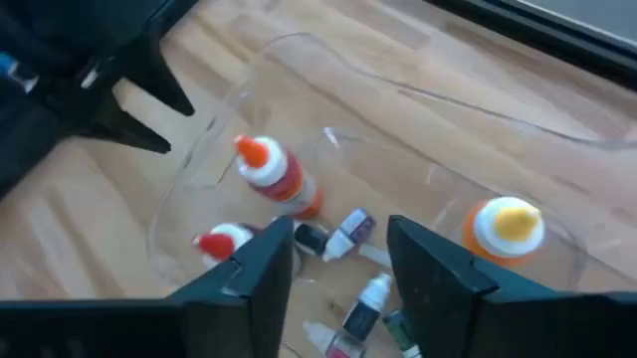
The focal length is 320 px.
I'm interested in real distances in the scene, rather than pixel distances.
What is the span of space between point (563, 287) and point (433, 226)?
92mm

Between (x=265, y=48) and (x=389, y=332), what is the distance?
30.3 centimetres

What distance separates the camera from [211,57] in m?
0.373

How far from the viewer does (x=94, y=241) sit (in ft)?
1.087

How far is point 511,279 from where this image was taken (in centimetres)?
6.4

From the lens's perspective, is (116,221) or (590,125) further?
(116,221)

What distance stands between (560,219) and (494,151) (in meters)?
0.067

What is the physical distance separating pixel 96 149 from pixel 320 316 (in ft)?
1.047

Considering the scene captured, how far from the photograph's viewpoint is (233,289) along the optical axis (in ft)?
0.199

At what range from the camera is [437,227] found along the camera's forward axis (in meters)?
0.251

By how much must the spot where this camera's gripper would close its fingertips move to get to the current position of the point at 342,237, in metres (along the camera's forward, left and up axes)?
(0.140, -0.010, -0.026)

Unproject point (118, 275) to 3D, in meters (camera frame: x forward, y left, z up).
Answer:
(0.310, 0.190, -0.094)

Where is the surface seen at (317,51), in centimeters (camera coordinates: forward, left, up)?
(33.6, 0.0, 13.2)

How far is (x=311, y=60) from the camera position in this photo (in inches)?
13.16

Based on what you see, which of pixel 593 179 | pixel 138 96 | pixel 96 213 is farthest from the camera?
pixel 138 96

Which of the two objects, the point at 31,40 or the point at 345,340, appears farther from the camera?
the point at 345,340

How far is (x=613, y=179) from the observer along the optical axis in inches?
9.10

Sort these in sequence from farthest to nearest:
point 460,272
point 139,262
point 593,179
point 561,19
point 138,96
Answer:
point 138,96 > point 139,262 > point 561,19 > point 593,179 > point 460,272

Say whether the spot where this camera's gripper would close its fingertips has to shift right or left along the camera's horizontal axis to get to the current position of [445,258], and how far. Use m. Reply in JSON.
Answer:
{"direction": "right", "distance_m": 0.019}

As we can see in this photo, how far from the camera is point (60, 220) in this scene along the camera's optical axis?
352 mm

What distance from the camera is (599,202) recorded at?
229 mm

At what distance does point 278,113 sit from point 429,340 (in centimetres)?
27.3

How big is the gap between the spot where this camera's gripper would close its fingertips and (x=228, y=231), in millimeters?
92

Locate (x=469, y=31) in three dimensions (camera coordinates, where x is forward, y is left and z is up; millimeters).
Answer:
(298, -141, 136)

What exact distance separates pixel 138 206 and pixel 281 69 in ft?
0.669

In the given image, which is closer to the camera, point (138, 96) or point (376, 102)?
point (376, 102)

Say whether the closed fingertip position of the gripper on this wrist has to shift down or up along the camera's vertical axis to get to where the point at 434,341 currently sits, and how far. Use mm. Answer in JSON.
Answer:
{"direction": "down", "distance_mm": 21}
